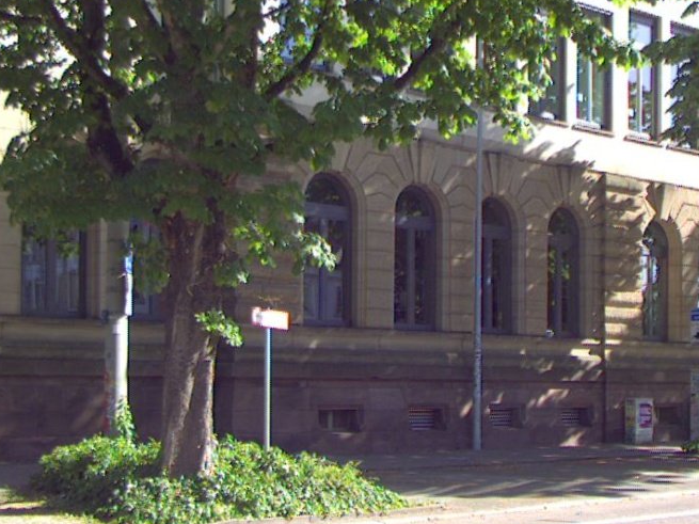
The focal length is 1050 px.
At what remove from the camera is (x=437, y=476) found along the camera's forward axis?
650 inches

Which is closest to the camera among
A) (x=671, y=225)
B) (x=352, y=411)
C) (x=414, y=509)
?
(x=414, y=509)

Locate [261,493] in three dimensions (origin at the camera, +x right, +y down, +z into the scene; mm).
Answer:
(-1015, 2556, 11902)

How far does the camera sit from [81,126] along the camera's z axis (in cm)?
1309

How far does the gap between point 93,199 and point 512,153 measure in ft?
45.2

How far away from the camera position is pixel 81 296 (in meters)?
18.7

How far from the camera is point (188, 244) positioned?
40.1 ft

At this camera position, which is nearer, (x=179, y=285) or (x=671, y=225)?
(x=179, y=285)

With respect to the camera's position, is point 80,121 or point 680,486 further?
point 680,486

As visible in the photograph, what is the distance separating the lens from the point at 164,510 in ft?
36.8

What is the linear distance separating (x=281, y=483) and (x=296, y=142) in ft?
12.6

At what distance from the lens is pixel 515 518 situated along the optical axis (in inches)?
480

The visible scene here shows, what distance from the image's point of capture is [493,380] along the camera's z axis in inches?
901

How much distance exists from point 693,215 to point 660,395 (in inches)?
187

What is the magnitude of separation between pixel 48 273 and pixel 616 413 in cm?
1370

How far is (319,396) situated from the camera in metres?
20.1

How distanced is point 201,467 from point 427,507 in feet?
9.86

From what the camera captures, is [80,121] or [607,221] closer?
[80,121]

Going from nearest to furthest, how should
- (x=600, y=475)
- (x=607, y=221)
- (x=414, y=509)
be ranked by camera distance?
(x=414, y=509) < (x=600, y=475) < (x=607, y=221)

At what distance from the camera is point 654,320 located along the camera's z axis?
2726 centimetres

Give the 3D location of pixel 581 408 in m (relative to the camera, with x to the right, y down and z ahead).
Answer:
(5.41, 3.31, 24.57)

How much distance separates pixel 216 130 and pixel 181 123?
0.59 m

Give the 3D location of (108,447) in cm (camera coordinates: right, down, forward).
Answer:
(-303, 222, 1292)
